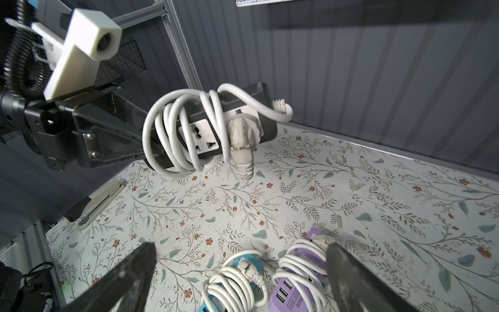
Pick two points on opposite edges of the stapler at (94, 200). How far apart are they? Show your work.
Real size ≈ 5.7 cm
Opposite edges: (89, 195), (103, 209)
Apparent size = √((103 − 89)² + (209 − 195)²) = 20 px
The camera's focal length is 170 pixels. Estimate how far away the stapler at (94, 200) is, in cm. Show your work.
Depth = focal length × real size / apparent size = 170 × 5.7 / 20 = 48.5 cm
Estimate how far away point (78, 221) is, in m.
0.510
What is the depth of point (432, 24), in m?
0.320
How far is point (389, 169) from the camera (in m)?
0.436
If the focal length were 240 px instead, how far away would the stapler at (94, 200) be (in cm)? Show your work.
Depth = focal length × real size / apparent size = 240 × 5.7 / 20 = 68.4 cm
